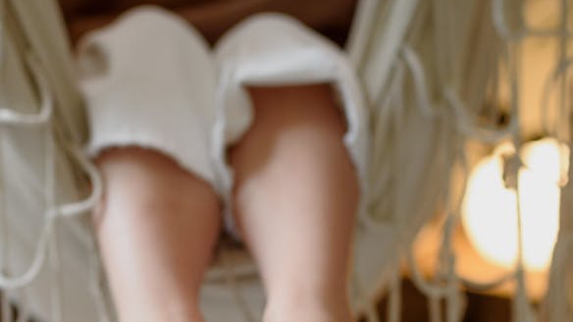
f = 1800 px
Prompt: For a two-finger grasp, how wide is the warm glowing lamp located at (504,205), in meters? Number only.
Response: 0.128

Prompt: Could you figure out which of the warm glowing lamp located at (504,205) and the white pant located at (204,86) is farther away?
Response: warm glowing lamp

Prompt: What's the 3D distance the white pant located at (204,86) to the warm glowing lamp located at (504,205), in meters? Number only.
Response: 0.707

